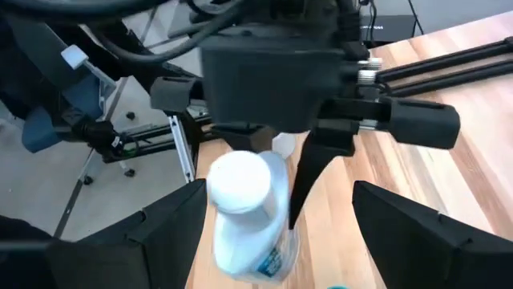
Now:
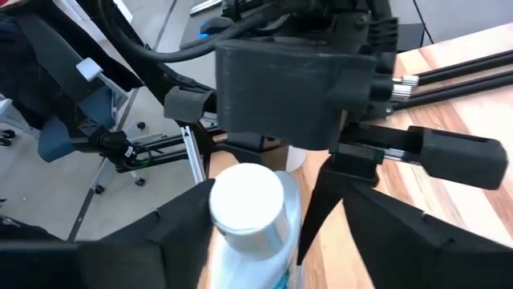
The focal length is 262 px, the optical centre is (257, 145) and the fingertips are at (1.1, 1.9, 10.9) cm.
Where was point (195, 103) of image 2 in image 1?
[181, 92]
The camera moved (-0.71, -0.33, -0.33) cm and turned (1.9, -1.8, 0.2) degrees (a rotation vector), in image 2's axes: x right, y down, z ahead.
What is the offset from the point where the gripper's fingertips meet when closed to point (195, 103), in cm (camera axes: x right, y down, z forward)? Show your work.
Match in image 1: (181, 92)
Lens distortion: small
With the camera's turn undone = (181, 92) rotated by (-1.9, 1.8, -0.2) degrees = (190, 102)
Parallax in x = 190 - 195 = -5 px, too small to triangulate
Estimated depth ~ 16.2 cm
Right of the camera = (x - centre x) * depth / focal length = (195 - 257) * 16.2 / 262 = -3.8 cm
Down from the camera = (y - centre y) * depth / focal length = (103 - 145) * 16.2 / 262 = -2.6 cm
Offset = (right, down, depth) - fingertips = (-3.8, -2.6, 16.2) - (1.1, 1.9, 10.9) = (-4.9, -4.5, 5.3) cm
Between the fingers? no
